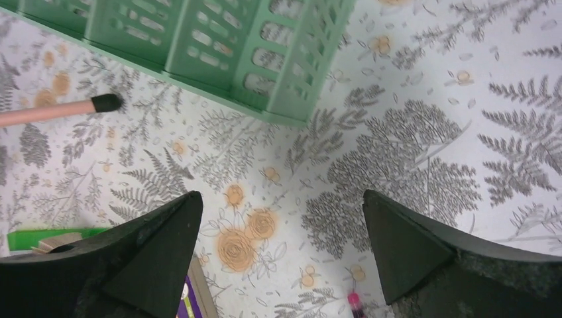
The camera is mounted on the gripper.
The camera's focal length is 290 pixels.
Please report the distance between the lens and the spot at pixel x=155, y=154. 31.3 cm.
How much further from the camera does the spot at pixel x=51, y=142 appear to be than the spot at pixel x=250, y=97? 9.7 cm.
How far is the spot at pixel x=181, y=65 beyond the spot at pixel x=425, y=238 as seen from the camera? 11.9 cm.
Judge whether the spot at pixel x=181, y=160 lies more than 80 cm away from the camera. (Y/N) N.
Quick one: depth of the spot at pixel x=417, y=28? 22.2 cm.
